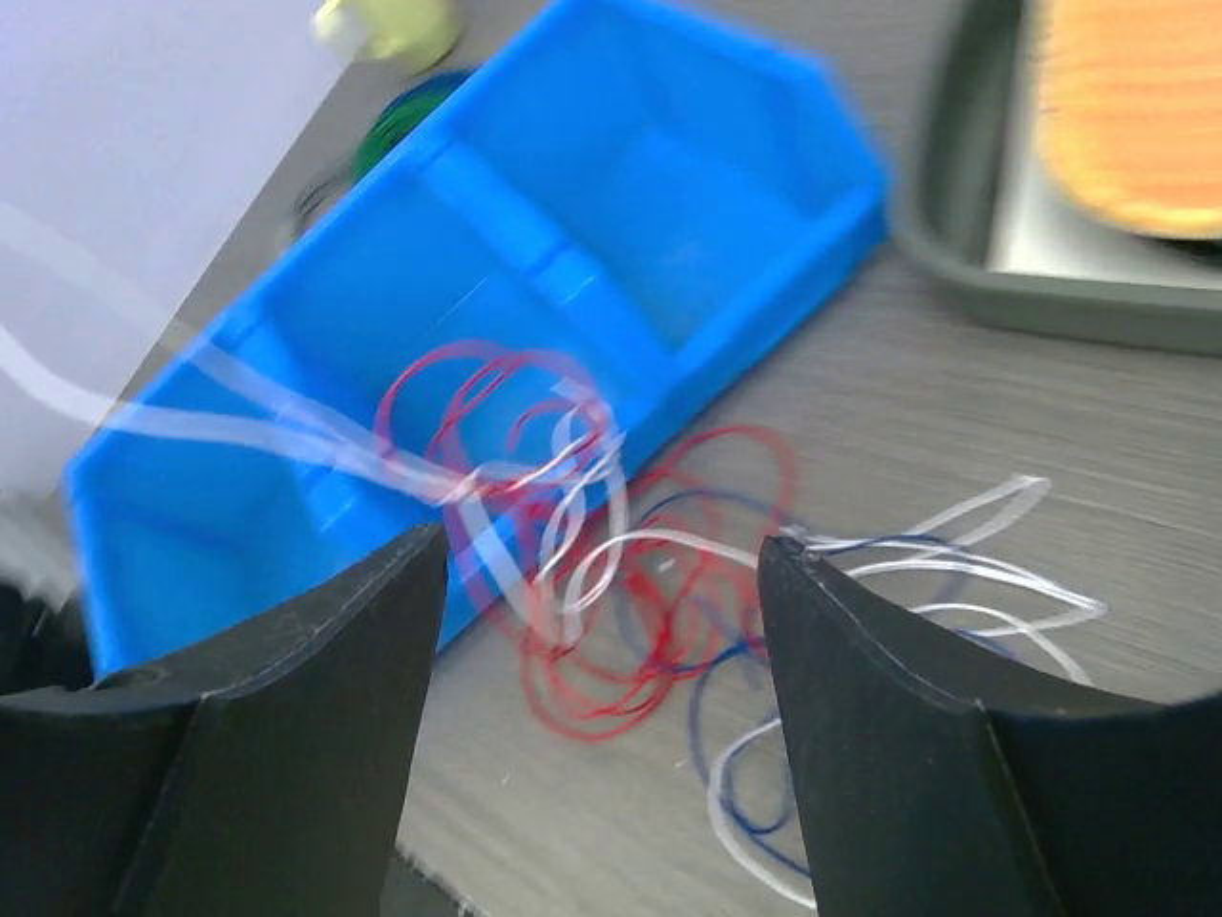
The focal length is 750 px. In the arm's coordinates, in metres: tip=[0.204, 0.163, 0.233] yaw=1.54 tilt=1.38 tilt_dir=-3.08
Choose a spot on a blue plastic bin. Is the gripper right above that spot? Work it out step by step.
Blue plastic bin: pixel (646, 190)
Spot straight below the gripper: (817, 712)
Error right in the image: about -0.069 m
Error up in the image: about 0.334 m
Image right, in the arm's axes = (cos(yaw), sin(yaw)) = (cos(1.54), sin(1.54)) = (0.031, 1.000)
Image up, in the arm's axes = (-sin(yaw), cos(yaw)) = (-1.000, 0.031)
Move = error right * image right + error up * image up = -0.069 * (0.031, 1.000) + 0.334 * (-1.000, 0.031) = (-0.336, -0.059) m
Target = tip + move = (0.204, 0.163) + (-0.336, -0.059) = (-0.132, 0.104) m
Distance to move = sqrt((-0.336)^2 + (-0.059)^2) = 0.341 m
Lined up (within 0.02 m)? 0.341 >= 0.02, so no
